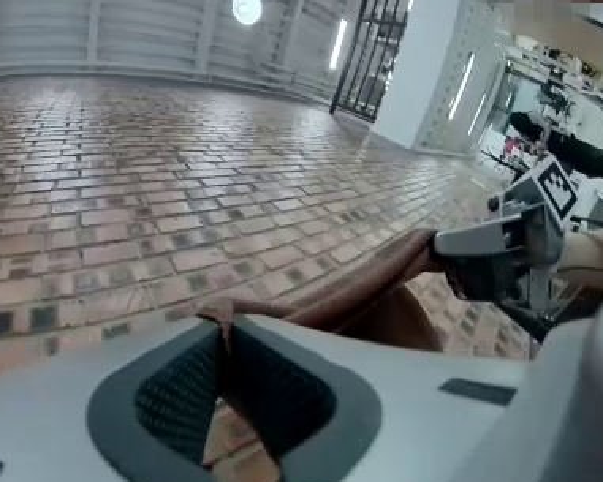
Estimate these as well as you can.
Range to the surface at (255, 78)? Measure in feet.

From the lens, the surface at (255, 78) is about 13.9 feet away.

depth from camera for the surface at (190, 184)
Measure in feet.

The surface at (190, 184) sits 2.2 feet from the camera.

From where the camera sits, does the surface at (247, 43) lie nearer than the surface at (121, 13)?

No

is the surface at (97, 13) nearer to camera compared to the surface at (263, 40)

Yes

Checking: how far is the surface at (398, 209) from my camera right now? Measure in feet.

From where the picture was taken, the surface at (398, 209) is about 3.6 feet away.

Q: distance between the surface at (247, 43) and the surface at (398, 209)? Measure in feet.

The surface at (247, 43) and the surface at (398, 209) are 15.3 feet apart.

